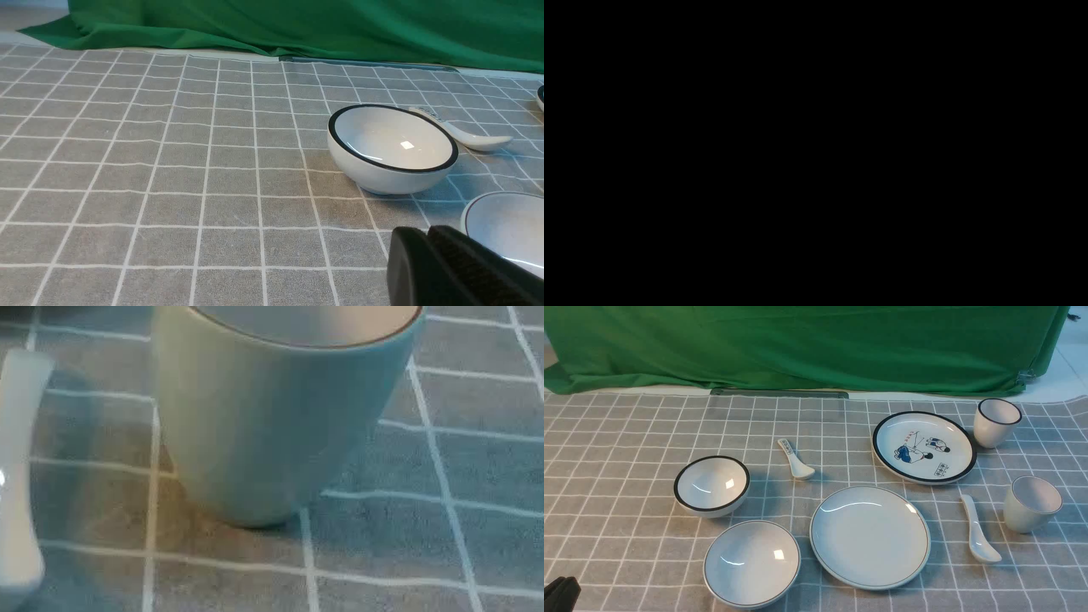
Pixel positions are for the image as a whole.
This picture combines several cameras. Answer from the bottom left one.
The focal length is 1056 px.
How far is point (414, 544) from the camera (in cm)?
33.7
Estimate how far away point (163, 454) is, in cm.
35.7
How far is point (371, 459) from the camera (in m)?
0.366
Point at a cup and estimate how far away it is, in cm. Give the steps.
Location: (285, 358)
Edge pixels: (151, 325), (382, 412)
Size in pixels = √((382 - 151)² + (412 - 325)²) = 247 px
Real size ≈ 6.9 cm
Distance from the camera = focal length × real size / size in pixels = 1056 × 6.9 / 247 = 29.5 cm
